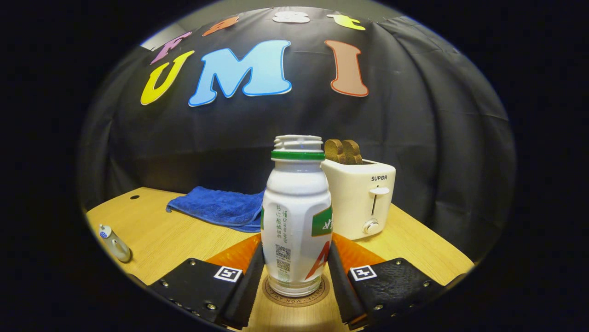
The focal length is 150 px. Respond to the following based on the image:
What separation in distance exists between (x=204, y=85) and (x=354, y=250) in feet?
1.957

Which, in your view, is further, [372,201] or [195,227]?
[195,227]

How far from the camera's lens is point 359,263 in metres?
0.076

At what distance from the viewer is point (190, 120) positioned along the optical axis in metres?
0.381

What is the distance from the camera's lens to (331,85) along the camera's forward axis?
15.32 inches

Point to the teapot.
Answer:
(112,244)

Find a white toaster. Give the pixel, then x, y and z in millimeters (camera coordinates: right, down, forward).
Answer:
[361,203], at (109, 64, 220)

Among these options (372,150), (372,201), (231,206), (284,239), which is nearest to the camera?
(284,239)

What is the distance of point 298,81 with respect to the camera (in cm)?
37.9

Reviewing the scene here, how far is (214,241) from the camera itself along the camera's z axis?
23.6 centimetres

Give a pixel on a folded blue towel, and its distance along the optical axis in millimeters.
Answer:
(216, 207), 350 millimeters

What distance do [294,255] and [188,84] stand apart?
2.080 ft

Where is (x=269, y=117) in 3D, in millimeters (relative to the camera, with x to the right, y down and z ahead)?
(-75, -173, 403)

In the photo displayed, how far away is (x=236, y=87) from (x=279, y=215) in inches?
18.22

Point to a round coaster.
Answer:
[297, 296]

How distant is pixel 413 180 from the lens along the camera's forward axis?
436 millimetres

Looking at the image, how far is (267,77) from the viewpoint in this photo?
1.204 feet

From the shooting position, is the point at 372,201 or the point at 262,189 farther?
the point at 262,189

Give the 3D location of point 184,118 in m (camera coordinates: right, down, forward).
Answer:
(-0.393, -0.204, 0.377)

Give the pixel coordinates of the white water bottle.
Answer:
(296, 221)

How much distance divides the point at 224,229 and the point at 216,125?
34.4 cm

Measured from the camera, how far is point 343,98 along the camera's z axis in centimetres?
40.3
